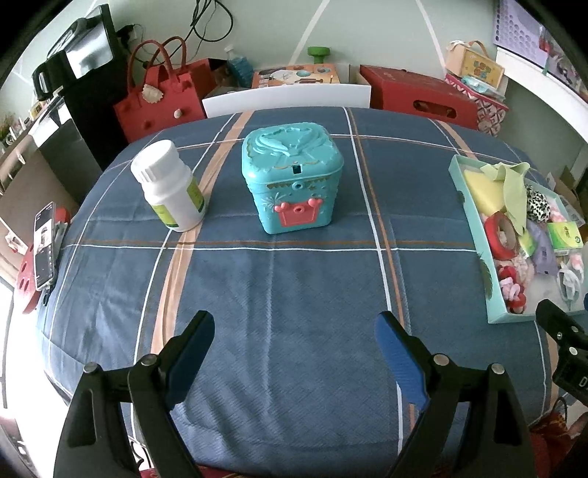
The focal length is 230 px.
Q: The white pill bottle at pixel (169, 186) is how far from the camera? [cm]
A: 19.2
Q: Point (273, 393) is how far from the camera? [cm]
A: 14.6
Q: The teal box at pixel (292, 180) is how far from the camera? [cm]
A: 16.6
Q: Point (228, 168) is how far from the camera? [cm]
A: 29.6
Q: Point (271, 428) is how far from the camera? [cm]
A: 13.0
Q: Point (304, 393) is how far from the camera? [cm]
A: 14.5
